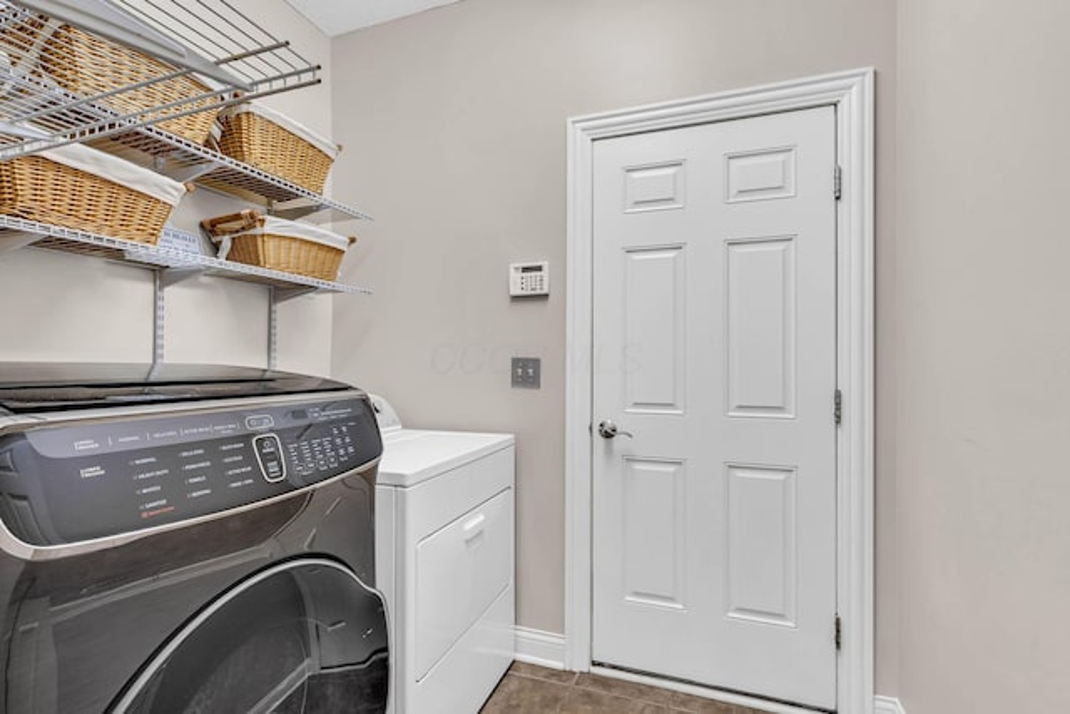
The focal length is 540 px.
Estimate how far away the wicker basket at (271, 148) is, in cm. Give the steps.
Edge pixels: (222, 121), (331, 168)
Real size ≈ 37.3 cm
Size in the image = sqrt((331 - 222)^2 + (168 - 121)^2) = 119 px
Distance from the camera = focal length * real size / size in the image = 540 * 37.3 / 119 = 169.3 cm
